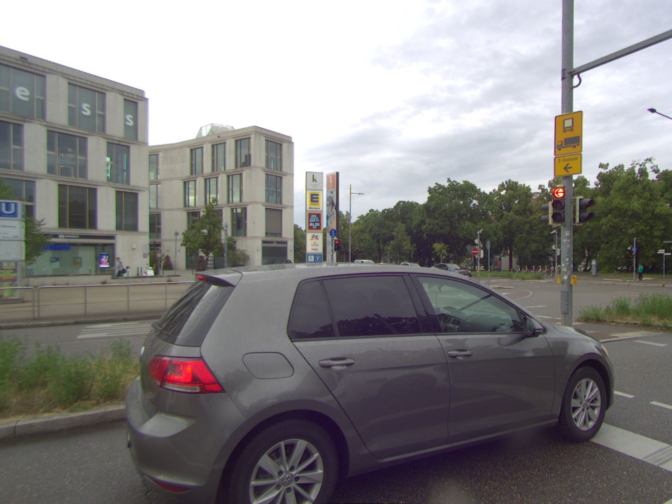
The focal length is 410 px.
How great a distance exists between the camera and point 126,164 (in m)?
38.5

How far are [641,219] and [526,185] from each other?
56.2ft

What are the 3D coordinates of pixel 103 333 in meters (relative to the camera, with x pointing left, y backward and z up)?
(5.22, -9.73, -1.78)

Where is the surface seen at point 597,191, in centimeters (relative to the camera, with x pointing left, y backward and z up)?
(-3877, -5886, 861)

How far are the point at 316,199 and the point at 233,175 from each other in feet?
62.7

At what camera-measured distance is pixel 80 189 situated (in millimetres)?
36789

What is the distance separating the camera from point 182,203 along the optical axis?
186 ft

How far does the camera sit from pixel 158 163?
58.3 meters

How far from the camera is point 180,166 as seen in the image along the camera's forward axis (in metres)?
56.3

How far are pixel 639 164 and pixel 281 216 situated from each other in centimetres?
4340

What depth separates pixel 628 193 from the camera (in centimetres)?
4659

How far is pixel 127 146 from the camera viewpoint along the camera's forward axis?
126 ft

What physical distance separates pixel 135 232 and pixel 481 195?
45.0 meters

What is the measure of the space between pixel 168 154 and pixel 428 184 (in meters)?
37.7

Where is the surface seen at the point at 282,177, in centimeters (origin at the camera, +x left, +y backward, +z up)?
(658, -5256, 892)

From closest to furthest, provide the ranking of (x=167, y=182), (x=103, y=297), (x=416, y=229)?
(x=103, y=297)
(x=167, y=182)
(x=416, y=229)

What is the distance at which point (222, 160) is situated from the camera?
52328mm

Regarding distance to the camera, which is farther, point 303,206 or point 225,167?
point 225,167

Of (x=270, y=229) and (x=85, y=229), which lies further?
(x=270, y=229)

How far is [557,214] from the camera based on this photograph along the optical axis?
52.1 metres

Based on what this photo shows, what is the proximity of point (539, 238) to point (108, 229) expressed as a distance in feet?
166

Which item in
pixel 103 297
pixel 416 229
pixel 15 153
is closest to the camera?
pixel 103 297
